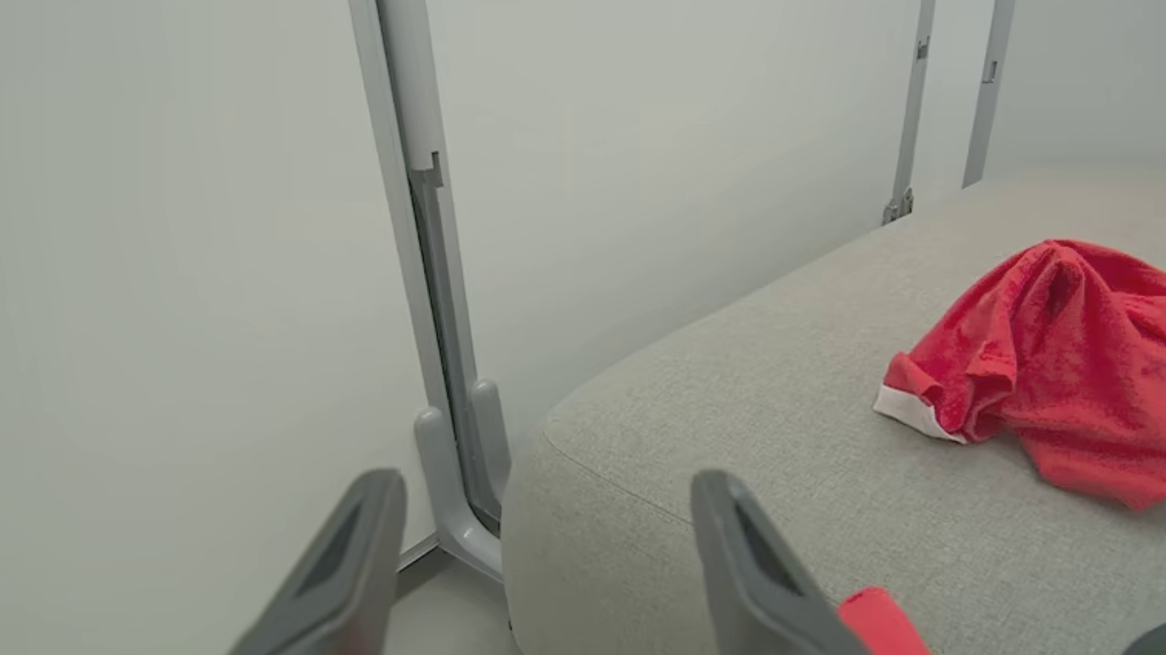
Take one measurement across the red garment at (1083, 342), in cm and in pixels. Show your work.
Actual span ≈ 13.7 cm
Edges: (1036, 465), (1119, 252)
Span in pixels = √((1119 − 1036)² + (465 − 252)²) = 229 px
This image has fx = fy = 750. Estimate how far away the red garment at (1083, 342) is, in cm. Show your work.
Depth = focal length × actual span / span in pixels = 750 × 13.7 / 229 = 44.9 cm
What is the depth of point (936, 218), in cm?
88.0
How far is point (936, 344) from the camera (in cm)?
48.0
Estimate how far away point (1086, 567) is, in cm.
38.2
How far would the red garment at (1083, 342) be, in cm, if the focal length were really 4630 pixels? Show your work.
Depth = focal length × actual span / span in pixels = 4630 × 13.7 / 229 = 277.0 cm
